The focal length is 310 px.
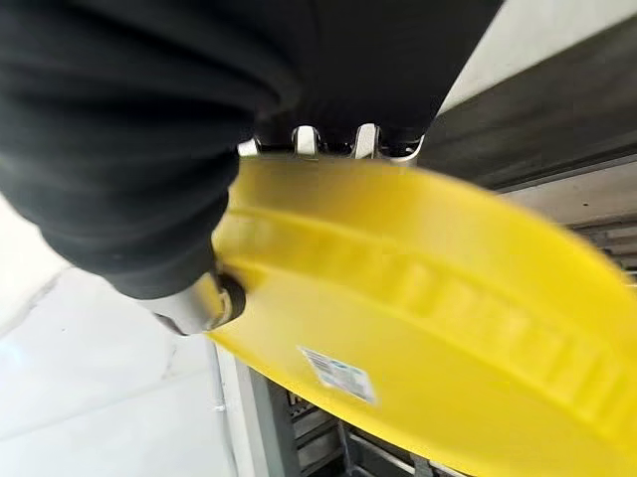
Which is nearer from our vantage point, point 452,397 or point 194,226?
point 194,226

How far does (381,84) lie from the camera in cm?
7.6

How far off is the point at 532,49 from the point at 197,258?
6.48 inches

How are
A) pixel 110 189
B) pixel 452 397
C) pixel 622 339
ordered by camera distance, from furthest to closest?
pixel 452 397
pixel 622 339
pixel 110 189

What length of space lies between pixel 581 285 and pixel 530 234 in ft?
0.053

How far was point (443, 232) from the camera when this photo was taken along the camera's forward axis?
0.078m

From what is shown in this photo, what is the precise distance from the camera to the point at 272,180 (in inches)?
3.59

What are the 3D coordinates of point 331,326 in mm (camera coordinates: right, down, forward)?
(9, 22, 98)

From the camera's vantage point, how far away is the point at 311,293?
8.8cm

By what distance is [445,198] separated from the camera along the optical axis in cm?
8.1

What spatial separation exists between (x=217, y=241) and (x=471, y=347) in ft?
0.248

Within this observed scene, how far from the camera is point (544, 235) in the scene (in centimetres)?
8.0

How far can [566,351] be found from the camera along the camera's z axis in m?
0.071

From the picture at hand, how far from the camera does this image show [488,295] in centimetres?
7.2

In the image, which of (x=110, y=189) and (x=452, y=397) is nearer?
(x=110, y=189)

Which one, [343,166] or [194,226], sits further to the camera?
[343,166]

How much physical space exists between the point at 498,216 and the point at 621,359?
42mm

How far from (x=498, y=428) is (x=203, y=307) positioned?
0.099 metres

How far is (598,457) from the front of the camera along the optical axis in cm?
8.2

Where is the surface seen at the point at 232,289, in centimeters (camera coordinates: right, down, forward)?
(-2.3, 1.2, 10.4)

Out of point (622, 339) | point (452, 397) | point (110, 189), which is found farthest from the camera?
point (452, 397)

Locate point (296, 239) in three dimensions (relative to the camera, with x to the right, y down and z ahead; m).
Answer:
(-0.002, -0.004, 0.086)

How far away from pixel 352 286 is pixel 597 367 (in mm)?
59
